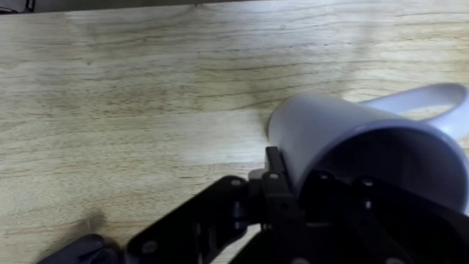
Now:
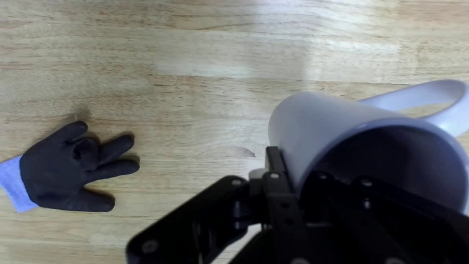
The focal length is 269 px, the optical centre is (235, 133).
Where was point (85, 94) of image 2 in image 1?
[98, 196]
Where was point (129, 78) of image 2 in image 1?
[149, 173]
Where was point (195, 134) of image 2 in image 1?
hidden
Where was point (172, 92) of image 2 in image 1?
[202, 184]
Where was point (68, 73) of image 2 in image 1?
[74, 175]
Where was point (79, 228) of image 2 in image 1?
out of view
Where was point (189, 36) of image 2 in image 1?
[220, 119]
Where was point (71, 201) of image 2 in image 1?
out of view
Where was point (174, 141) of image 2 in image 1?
hidden
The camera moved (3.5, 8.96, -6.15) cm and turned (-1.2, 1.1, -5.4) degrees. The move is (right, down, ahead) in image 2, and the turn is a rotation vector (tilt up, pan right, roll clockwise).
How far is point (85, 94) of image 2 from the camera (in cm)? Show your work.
Same point in image 1: (98, 196)
Lens distortion: small
Without the rotation = (98, 196) rotated by (1.2, -1.1, 5.4) degrees = (87, 177)
Disparity in y = 177 - 94 = 83 px
Pixels from centre = 177 - 133 = 44 px
Depth = (focal length · move down - pixels from centre · move ahead) / disparity = (269 · 8.96 - 44 · (-6.15)) / 83 = (2410.24 - (-270.6)) / 83 = 2680.84 / 83 = 32.3 cm
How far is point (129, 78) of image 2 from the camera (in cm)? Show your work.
Same point in image 1: (149, 173)
Lens distortion: small
Without the rotation = (149, 173) rotated by (1.2, -1.1, 5.4) degrees = (140, 159)
Disparity in y = 159 - 78 = 81 px
Pixels from centre = 159 - 133 = 26 px
Depth = (focal length · move down - pixels from centre · move ahead) / disparity = (269 · 8.96 - 26 · (-6.15)) / 81 = (2410.24 - (-159.9)) / 81 = 2570.14 / 81 = 31.7 cm
